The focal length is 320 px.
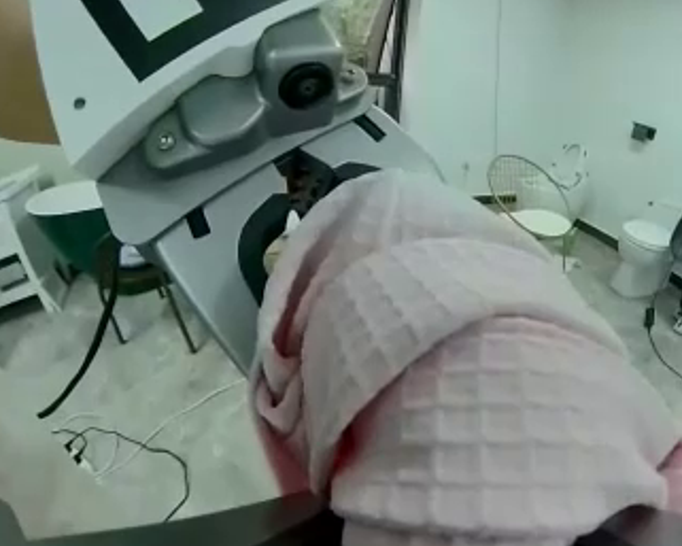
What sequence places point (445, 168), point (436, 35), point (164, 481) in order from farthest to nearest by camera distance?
point (445, 168), point (436, 35), point (164, 481)

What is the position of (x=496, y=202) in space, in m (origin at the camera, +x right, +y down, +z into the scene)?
(1.570, -0.779, 3.063)

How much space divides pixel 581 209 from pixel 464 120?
1425 millimetres

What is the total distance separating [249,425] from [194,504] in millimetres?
344

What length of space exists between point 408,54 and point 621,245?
7.405 feet

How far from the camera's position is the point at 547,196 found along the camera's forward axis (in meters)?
2.308

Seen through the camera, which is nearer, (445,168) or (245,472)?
(245,472)

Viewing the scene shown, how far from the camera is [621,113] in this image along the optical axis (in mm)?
1947

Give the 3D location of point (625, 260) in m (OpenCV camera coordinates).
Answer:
(1.838, -0.147, 1.568)

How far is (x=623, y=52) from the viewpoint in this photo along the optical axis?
1.780m

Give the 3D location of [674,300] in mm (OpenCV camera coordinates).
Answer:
(2394, 125, 1511)

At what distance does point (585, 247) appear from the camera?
2239 millimetres

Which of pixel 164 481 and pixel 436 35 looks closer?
pixel 164 481

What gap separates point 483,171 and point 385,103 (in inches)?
45.30

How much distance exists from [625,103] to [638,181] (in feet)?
2.326

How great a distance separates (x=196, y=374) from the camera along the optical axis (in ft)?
4.672

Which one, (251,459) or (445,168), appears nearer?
(251,459)

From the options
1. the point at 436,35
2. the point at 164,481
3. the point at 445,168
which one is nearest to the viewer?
the point at 164,481

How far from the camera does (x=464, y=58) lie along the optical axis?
2.389 m

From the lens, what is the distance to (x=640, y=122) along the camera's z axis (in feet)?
5.876

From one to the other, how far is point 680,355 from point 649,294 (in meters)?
0.627

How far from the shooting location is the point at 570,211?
2.385 metres

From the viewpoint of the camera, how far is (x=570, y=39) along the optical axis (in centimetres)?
224.9
